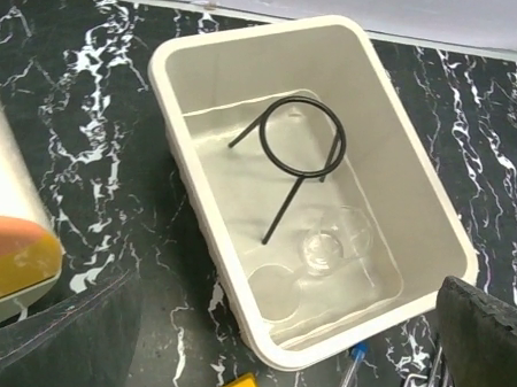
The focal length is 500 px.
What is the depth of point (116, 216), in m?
0.503
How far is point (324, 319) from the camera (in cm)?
52.5
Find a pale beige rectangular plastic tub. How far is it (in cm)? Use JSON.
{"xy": [223, 74], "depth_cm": 47.6}
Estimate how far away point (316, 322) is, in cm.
52.0
